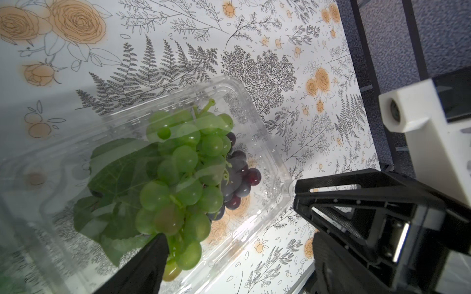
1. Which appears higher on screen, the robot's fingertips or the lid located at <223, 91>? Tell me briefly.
In the picture, the lid located at <223, 91> appears higher than the robot's fingertips.
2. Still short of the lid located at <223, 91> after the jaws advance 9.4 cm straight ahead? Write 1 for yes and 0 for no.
1
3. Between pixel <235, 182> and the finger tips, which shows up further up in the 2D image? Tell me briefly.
In the 2D image, pixel <235, 182> appears further up.
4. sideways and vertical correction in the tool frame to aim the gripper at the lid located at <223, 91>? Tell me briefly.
Shift 1.8 cm to the left and 4.9 cm up.
